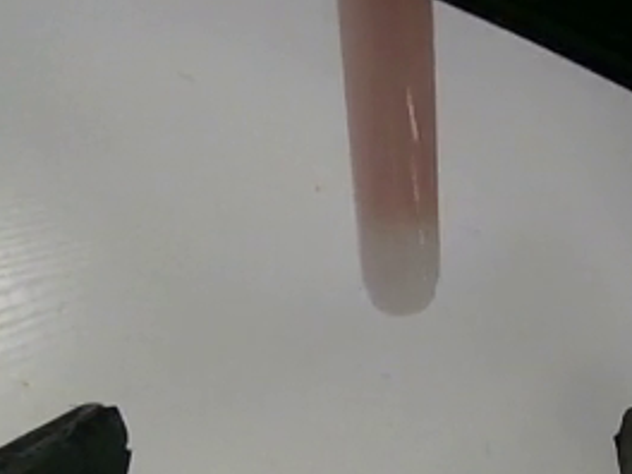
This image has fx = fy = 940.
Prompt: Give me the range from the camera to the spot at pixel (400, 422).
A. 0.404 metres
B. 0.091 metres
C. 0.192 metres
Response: A

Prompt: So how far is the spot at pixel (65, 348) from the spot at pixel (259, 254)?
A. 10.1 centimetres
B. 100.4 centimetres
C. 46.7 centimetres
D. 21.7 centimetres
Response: A

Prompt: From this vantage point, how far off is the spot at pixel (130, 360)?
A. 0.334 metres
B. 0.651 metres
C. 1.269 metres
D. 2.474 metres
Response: A

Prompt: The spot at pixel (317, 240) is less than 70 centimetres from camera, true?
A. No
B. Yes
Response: B

